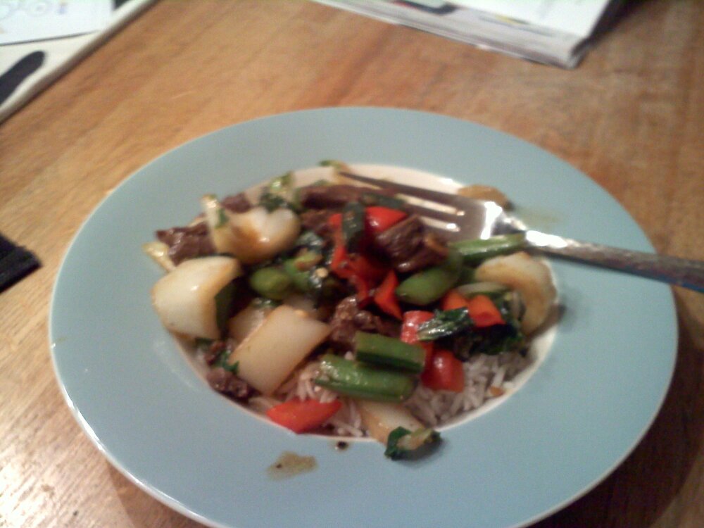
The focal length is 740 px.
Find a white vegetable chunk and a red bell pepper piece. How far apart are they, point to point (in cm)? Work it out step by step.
White vegetable chunk: pixel (277, 348), depth ≈ 31.6 cm
Red bell pepper piece: pixel (303, 414), depth ≈ 30.5 cm
Difference across the image ≈ 2.9 cm
Depth difference = 31.6 - 30.5 = 1.1 cm
Straight-line distance = sqrt(difference across the image^2 + depth difference^2) = sqrt(2.9^2 + 1.1^2) = 3.1 cm
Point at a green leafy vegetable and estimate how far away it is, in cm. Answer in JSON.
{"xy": [445, 324], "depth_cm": 31.4}
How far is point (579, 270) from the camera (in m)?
0.34
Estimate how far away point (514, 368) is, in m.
0.34
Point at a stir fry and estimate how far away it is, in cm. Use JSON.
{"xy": [347, 309], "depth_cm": 33.0}
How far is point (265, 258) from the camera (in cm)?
35.1
